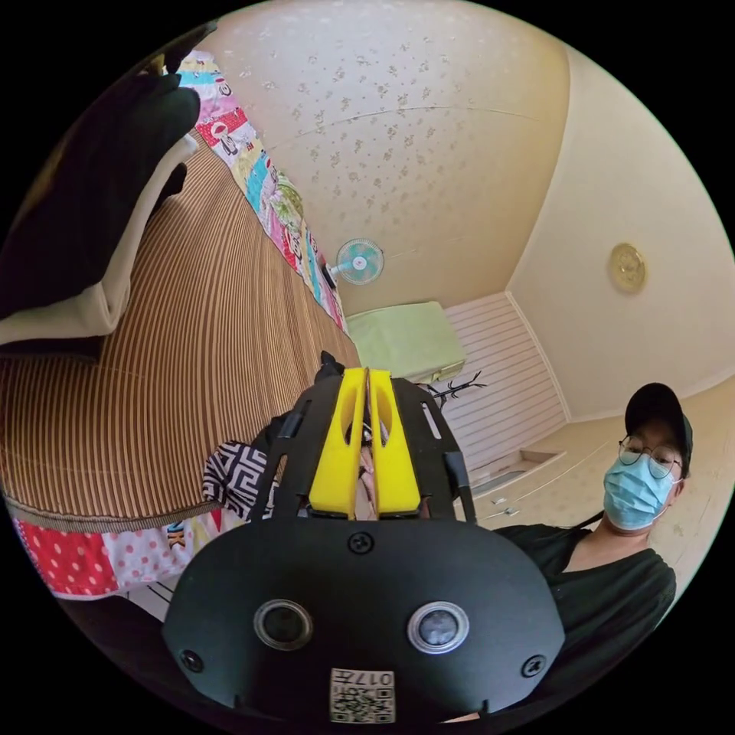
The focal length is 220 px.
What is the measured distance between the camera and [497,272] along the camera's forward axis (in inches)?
97.98

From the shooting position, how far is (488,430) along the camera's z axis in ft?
8.810

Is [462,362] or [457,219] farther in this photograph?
[462,362]

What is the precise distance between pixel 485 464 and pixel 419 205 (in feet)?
10.234

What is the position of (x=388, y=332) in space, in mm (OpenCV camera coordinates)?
(221, -535, 2648)

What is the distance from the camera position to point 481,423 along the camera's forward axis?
2720 millimetres

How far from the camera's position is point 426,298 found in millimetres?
2725

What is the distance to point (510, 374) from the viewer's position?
274.7 cm

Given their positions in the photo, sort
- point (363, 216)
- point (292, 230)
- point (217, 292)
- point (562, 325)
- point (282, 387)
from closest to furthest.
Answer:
point (217, 292), point (282, 387), point (292, 230), point (363, 216), point (562, 325)

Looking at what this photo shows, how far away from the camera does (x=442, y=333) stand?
105.24 inches

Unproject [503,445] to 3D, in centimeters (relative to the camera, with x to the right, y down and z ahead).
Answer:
(185.9, 97.0, 261.6)

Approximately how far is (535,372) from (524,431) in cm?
89.3

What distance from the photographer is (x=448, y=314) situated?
9.852 ft

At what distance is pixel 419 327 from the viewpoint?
2677mm

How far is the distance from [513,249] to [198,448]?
3243mm

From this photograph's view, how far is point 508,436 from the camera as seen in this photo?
2.623 meters

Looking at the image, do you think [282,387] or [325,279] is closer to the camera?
[282,387]

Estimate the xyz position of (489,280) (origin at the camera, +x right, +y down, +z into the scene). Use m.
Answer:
(1.687, -1.350, 2.632)

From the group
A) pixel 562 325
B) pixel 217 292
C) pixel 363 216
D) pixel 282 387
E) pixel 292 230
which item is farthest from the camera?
pixel 562 325

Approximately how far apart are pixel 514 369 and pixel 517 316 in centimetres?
86.8

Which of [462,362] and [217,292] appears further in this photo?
[462,362]

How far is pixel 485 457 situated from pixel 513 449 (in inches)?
17.39

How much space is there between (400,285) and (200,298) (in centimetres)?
236.9
